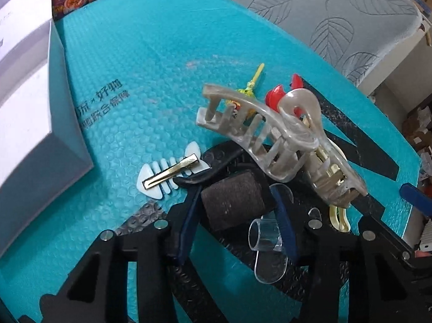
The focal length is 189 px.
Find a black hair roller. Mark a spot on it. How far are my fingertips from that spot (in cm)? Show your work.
Where the fingertips would meet: at (235, 188), depth: about 13.1 cm
Black hair roller: at (233, 204), depth: about 9.2 cm
Forward = object depth - fingertip depth = 9.2 - 13.1 = -3.9 cm
Right of the fingertips: about -0.1 cm
Down from the fingertips: about -0.1 cm
Distance = sqrt(forward^2 + right^2 + down^2) = sqrt((-3.9)^2 + (-0.1)^2 + (-0.1)^2) = 3.9 cm
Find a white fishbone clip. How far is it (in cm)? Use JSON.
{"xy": [168, 174], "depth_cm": 12.7}
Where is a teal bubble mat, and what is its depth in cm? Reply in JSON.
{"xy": [150, 61], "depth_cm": 17.7}
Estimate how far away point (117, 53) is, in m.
0.175
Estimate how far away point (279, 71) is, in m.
0.205
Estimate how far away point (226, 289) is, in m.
0.101
